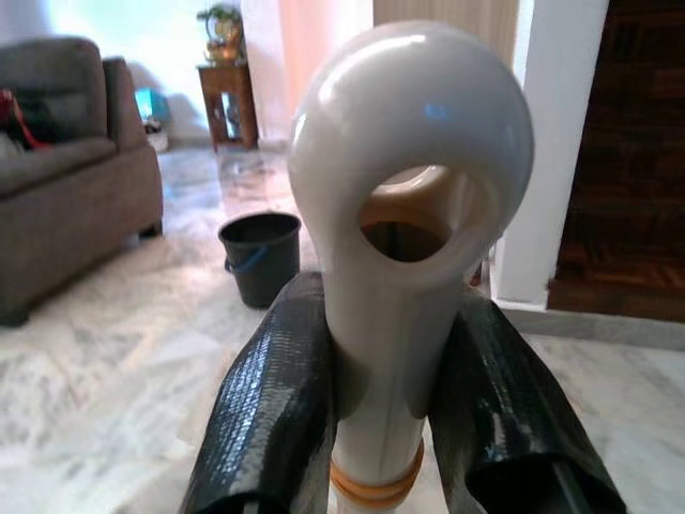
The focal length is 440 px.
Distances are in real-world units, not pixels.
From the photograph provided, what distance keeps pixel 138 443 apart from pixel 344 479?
113.1 cm

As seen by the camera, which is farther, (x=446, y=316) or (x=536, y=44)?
(x=536, y=44)

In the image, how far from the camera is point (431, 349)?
0.071 meters

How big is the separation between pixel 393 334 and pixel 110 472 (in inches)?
45.47

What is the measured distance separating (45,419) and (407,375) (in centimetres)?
137.7

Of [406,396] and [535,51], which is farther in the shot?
[535,51]

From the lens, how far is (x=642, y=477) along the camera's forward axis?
0.857 meters

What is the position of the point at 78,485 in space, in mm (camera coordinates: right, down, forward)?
(-580, 515, 946)

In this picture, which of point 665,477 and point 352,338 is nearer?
point 352,338

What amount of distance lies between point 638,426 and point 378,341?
1.156 metres

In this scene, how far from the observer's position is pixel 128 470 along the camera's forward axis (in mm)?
968

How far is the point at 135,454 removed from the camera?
1.006 meters

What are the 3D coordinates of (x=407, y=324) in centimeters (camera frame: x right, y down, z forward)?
(0.9, 1.1, 6.5)

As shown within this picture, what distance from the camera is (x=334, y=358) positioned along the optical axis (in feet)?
0.233

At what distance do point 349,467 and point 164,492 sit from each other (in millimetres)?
1021

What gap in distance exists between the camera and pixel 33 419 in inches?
44.38

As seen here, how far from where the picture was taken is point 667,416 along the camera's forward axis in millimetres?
972

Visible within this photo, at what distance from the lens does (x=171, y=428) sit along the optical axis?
1.064 m

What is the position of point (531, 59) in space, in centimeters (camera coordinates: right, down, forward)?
(40.6, -41.4, 94.2)

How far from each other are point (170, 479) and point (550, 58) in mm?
1224

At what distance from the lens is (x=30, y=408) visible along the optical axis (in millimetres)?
1163
